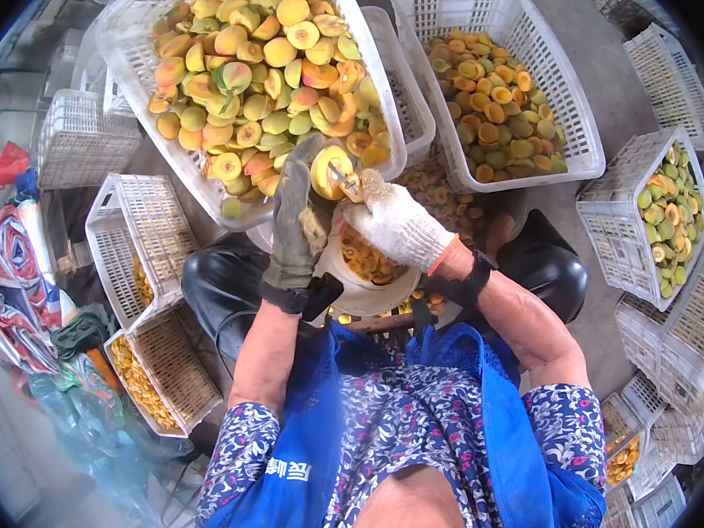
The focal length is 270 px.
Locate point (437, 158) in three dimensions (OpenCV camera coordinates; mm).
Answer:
(221, -273, 640)

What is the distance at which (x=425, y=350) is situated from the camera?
1.252 feet

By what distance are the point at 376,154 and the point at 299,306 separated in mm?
253

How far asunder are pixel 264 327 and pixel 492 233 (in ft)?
1.94

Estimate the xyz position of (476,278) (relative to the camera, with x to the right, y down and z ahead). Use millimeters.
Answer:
(128, 14, 258)

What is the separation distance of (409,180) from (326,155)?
414 mm

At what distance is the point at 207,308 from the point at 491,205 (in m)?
0.71

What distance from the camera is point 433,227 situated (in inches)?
10.55

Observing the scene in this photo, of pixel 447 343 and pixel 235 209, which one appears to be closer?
pixel 447 343

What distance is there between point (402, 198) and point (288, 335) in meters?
0.21

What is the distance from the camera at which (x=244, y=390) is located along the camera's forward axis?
0.30 m

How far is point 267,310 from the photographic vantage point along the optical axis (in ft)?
1.01

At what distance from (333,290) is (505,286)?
0.21 m

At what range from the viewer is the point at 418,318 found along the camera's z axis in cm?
48.4

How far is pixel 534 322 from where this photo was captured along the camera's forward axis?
238 mm

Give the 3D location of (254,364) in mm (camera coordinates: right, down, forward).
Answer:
(-122, 125, 308)

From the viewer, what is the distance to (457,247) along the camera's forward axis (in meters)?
0.27

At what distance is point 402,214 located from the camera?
26.5cm

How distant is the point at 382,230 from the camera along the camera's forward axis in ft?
0.89
